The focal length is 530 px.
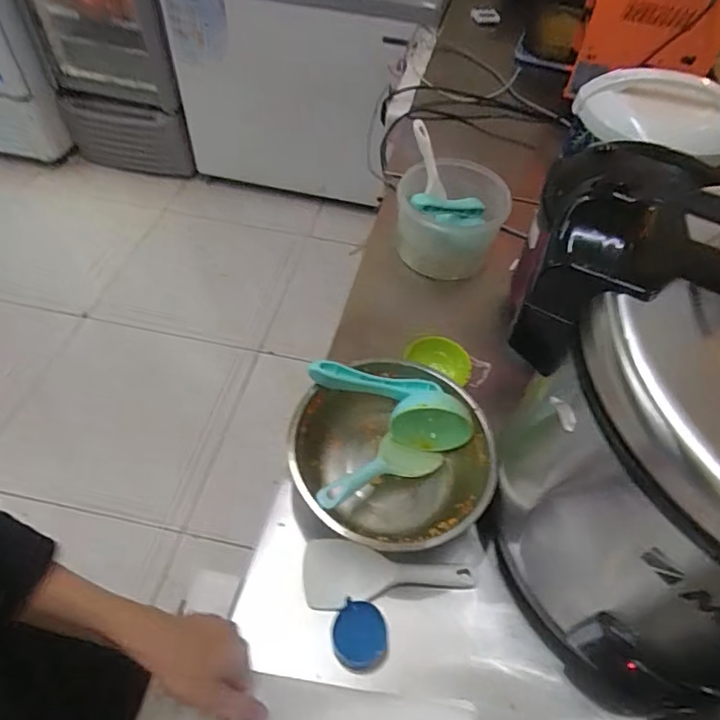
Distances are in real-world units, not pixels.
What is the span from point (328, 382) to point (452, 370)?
19.2 cm

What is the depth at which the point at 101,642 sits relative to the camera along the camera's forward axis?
0.40 metres

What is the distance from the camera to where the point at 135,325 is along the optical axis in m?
1.82

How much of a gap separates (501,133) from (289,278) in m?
1.08

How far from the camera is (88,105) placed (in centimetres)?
218.0

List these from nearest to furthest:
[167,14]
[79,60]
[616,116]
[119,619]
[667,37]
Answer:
[119,619] → [616,116] → [667,37] → [167,14] → [79,60]

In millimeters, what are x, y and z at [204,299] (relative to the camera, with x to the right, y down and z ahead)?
(-587, -232, 2013)

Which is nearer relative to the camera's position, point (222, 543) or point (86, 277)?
point (222, 543)

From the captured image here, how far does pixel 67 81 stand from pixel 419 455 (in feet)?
7.78

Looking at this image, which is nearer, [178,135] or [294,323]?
[294,323]

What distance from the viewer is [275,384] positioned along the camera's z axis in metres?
1.77

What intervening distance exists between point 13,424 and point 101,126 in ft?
4.41

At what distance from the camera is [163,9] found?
1.91m

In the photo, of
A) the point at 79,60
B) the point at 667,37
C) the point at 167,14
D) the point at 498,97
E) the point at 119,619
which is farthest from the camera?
the point at 79,60

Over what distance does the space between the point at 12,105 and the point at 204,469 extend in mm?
1741

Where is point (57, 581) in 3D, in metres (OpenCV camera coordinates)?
(-0.226, 0.165, 0.409)

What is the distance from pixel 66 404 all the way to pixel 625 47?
1807 millimetres

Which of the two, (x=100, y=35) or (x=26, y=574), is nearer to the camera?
(x=26, y=574)

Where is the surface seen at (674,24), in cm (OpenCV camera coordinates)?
(60.8, -64.8, 97.3)

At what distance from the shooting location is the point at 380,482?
0.65 m

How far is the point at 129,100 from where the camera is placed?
7.185ft

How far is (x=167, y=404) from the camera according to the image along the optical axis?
1780 millimetres

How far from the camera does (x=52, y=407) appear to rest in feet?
5.62
